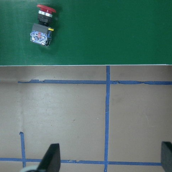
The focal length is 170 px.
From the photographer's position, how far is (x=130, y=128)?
1.531 ft

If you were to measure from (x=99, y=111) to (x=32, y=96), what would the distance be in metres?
0.192

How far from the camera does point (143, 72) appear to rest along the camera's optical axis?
43.9cm

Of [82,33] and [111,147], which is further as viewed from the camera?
[111,147]

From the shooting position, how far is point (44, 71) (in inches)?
18.29

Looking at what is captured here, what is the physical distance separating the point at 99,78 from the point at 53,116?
170mm

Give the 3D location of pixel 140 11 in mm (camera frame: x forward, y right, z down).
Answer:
(351, 118, -160)

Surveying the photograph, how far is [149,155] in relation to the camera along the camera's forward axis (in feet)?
1.554

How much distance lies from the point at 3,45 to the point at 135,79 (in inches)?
13.14

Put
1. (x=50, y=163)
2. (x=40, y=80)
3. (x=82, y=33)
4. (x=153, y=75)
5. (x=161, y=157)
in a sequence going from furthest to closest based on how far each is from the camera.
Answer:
(x=40, y=80), (x=153, y=75), (x=82, y=33), (x=161, y=157), (x=50, y=163)

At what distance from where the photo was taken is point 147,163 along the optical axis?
0.478 metres

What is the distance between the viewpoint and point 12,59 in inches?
15.33

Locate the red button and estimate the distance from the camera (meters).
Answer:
[43,25], 0.366 meters

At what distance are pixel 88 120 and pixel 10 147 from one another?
0.815 ft

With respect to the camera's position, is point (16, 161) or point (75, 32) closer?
point (75, 32)

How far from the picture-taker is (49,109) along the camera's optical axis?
48.0 cm

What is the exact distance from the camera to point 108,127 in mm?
472

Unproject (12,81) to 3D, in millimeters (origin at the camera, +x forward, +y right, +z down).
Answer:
(478, -205, -11)
